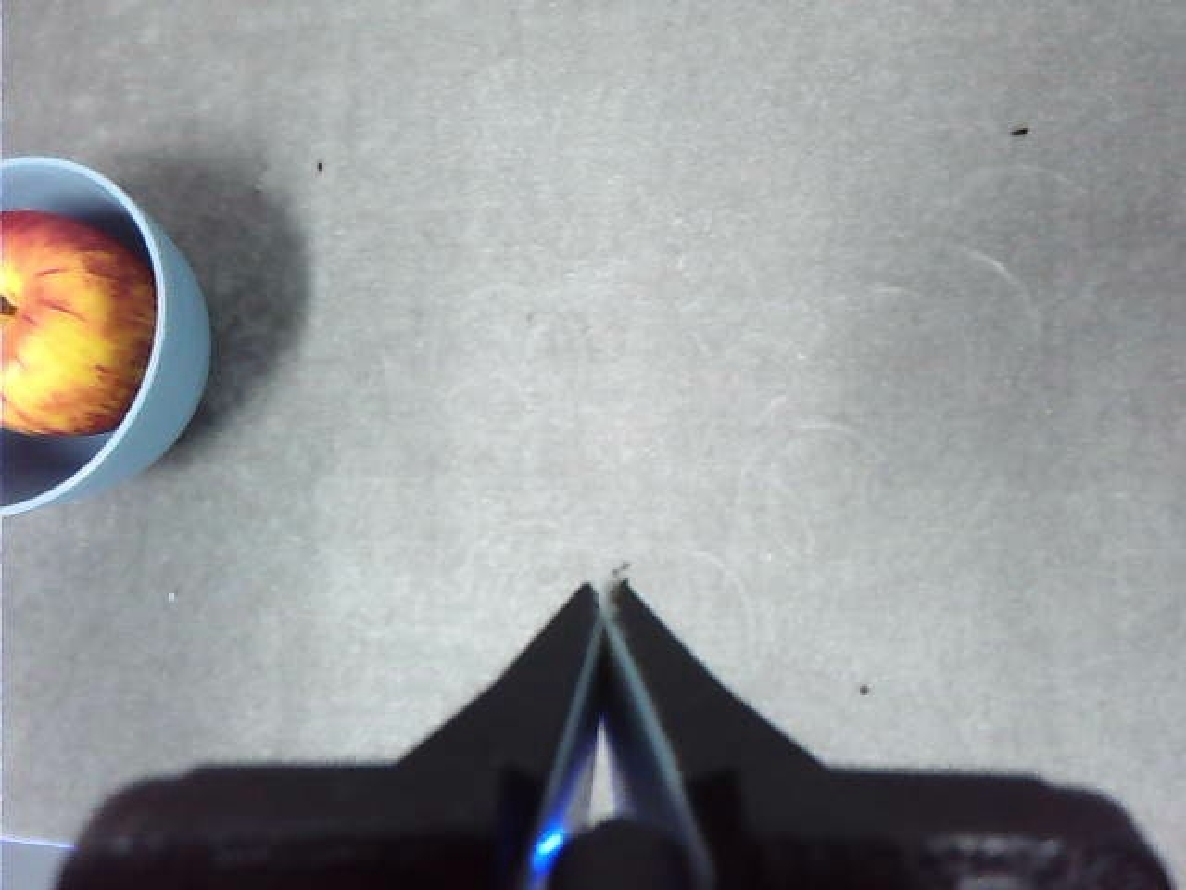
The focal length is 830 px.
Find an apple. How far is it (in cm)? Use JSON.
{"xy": [76, 292], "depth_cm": 26.5}
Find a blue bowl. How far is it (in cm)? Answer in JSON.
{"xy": [43, 468], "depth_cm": 30.6}
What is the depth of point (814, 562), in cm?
26.8
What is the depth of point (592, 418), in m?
0.288
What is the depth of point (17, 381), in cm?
26.1
